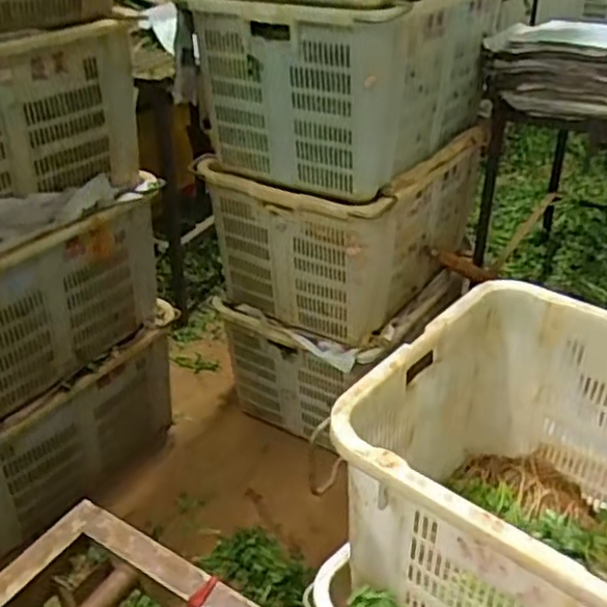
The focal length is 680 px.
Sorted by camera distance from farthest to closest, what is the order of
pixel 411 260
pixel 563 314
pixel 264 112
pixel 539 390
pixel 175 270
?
pixel 175 270 → pixel 411 260 → pixel 264 112 → pixel 539 390 → pixel 563 314

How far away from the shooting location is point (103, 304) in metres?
1.514

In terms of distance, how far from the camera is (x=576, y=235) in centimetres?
254.6

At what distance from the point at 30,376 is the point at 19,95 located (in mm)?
548

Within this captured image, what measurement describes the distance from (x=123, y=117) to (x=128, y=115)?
2.1 centimetres

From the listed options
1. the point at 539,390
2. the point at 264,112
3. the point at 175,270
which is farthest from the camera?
the point at 175,270

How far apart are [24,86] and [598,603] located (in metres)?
1.143

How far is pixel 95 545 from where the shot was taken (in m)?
0.564

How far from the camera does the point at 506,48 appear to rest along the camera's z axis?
155.0 centimetres

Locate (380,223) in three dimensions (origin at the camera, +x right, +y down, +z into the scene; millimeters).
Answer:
(152, -158, 1350)

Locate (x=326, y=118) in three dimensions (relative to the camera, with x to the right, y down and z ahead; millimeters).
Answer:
(43, -345, 1281)

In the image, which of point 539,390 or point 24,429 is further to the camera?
point 24,429

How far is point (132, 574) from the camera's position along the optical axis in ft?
1.764

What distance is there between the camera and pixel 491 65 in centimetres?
152.4

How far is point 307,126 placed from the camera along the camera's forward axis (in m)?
1.313

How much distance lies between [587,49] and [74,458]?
145.1 centimetres

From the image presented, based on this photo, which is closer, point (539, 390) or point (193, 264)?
point (539, 390)

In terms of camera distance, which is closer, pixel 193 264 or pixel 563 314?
pixel 563 314

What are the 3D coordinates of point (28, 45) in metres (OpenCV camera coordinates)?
(-0.457, -0.429, 1.149)

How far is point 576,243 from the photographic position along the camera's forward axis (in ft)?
8.252

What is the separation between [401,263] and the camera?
1530 millimetres

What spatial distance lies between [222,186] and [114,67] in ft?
1.044

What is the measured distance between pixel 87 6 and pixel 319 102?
18.07 inches
